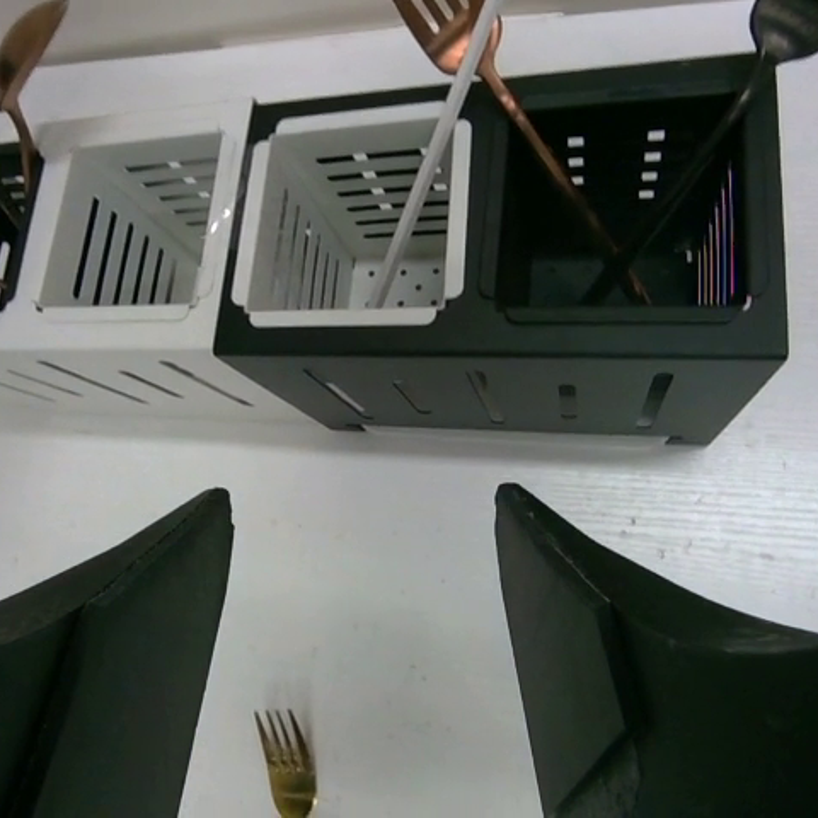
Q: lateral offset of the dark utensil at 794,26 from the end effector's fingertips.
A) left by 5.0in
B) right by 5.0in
B)
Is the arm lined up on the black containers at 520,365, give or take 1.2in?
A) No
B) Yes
A)
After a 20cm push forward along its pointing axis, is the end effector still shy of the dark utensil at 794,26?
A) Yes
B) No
B)
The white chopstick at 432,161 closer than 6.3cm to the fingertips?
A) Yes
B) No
B)
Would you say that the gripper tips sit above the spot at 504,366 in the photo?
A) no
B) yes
A)
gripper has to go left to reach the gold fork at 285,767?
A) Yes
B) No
A)
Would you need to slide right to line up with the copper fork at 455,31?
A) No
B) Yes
B)
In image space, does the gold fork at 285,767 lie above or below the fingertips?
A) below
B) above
A)
